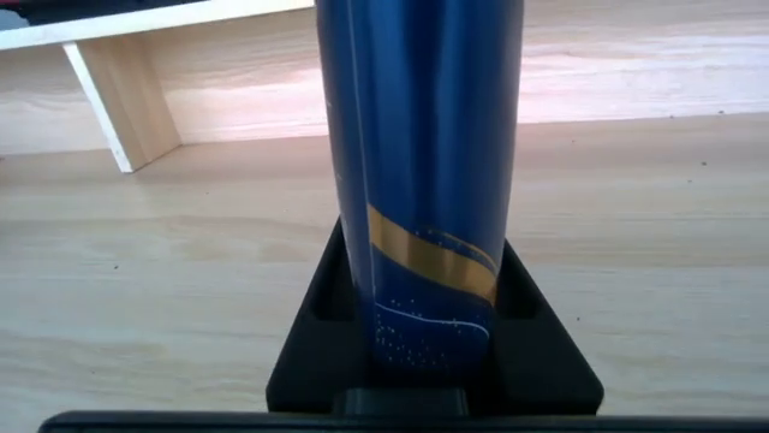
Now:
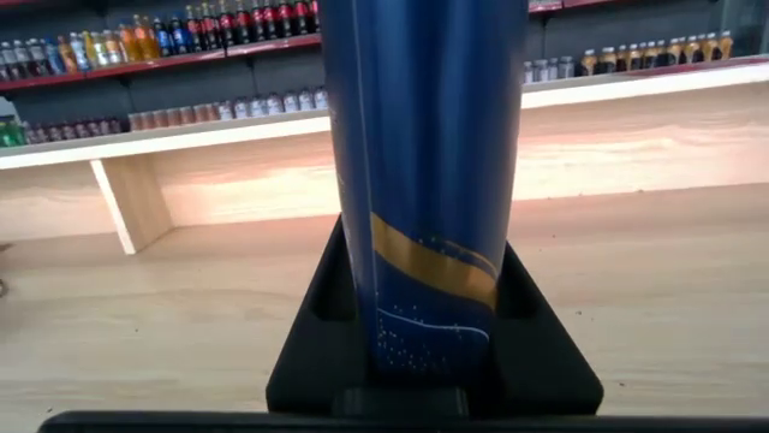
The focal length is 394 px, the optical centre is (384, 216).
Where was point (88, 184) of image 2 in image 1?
[75, 87]
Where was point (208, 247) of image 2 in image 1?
[219, 167]
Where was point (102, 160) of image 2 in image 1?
[78, 45]
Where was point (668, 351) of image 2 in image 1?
out of view
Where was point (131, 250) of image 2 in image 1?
[127, 168]
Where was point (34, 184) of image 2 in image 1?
[14, 85]
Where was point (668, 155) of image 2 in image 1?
out of view
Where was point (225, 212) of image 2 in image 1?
[241, 126]
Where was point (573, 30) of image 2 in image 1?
out of view
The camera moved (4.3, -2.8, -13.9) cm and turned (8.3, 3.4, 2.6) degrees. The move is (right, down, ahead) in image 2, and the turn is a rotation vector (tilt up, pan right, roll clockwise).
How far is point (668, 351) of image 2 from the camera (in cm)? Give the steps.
In image 1: out of view, so can't triangulate
Depth by eye ~ 31.8 cm
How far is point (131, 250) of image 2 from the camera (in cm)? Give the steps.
In image 1: (127, 168)
Lens distortion: small
Without the rotation = (127, 168) rotated by (-8.3, -3.4, -2.6) degrees = (93, 237)
Parallax in x = 93 - 131 = -38 px
Pixels from centre = 93 - 384 = -291 px
Depth = (focal length * move right - pixels from centre * move ahead) / parallax = (394 * 4.3 - (-291) * (-13.9)) / (-38) = (1694.2 - 4044.9) / (-38) = -2350.7 / (-38) = 61.9 cm
